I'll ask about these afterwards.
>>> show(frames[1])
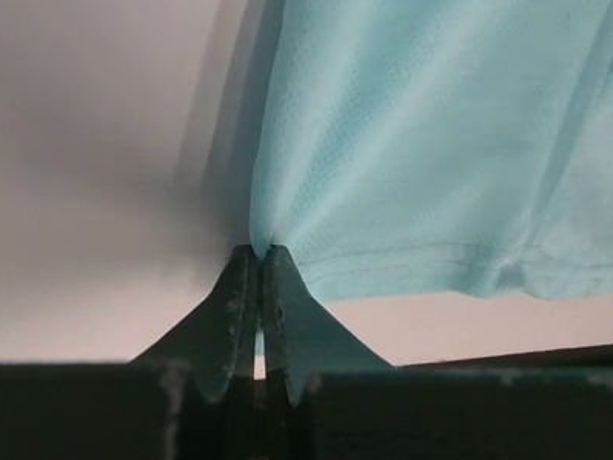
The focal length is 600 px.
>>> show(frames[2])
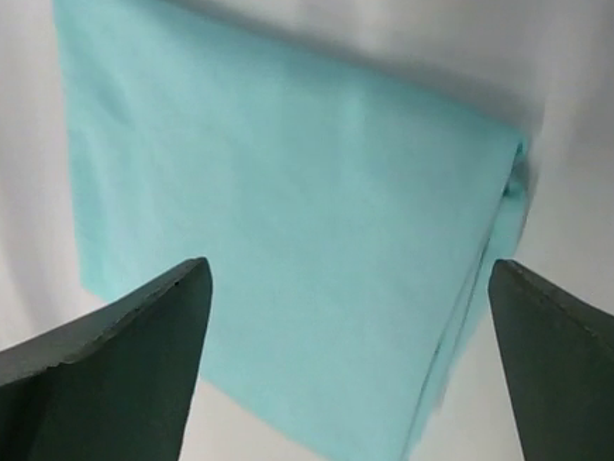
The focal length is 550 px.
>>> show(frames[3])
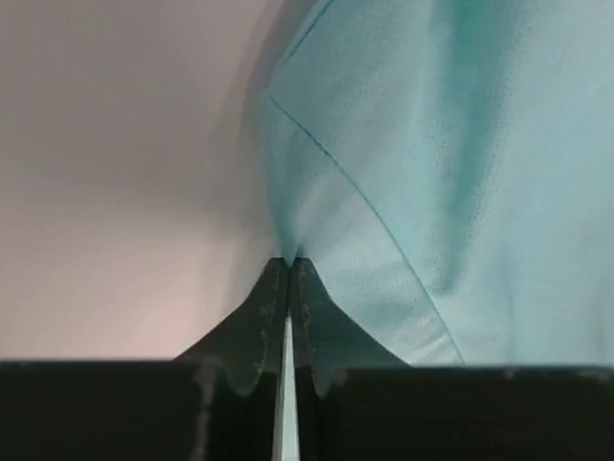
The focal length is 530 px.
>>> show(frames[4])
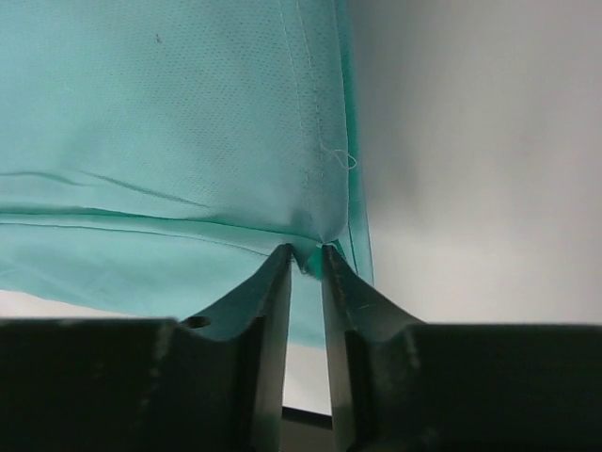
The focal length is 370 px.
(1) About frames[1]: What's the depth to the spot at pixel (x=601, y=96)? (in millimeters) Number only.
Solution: 184
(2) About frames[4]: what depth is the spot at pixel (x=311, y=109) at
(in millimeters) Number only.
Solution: 135
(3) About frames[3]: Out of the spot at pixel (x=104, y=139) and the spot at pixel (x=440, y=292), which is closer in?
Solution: spot at pixel (x=104, y=139)
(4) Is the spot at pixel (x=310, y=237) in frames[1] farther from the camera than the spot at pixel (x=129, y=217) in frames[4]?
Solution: No
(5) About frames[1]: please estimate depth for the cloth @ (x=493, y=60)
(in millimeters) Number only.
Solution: 156
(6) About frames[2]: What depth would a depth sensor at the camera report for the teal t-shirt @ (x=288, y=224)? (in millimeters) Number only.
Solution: 262
